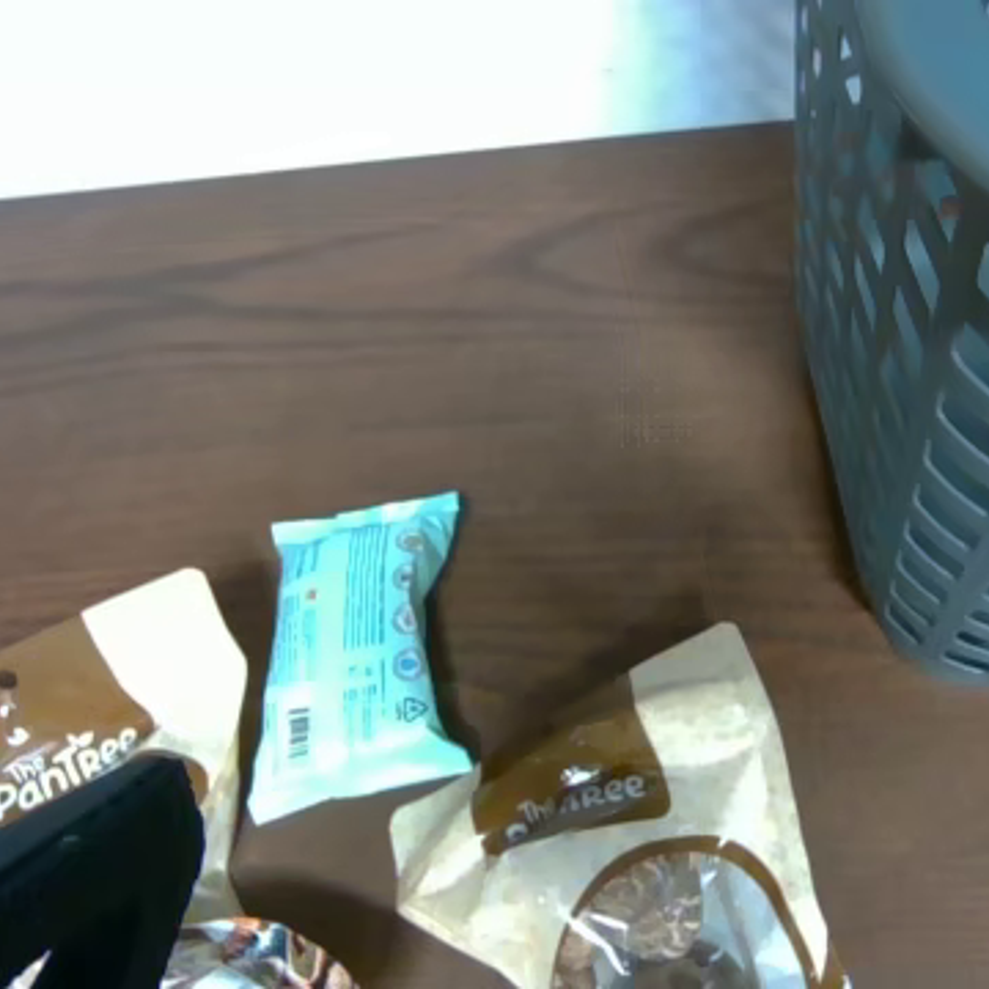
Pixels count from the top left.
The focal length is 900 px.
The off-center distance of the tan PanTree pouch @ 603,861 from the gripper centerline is 0.2in left.
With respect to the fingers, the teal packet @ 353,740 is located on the left.
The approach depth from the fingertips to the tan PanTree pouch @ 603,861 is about 5.5in.
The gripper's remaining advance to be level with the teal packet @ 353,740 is 7.5in.
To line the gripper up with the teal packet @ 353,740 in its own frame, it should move 3.9in left and 6.2in down.
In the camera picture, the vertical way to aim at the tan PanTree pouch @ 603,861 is down.
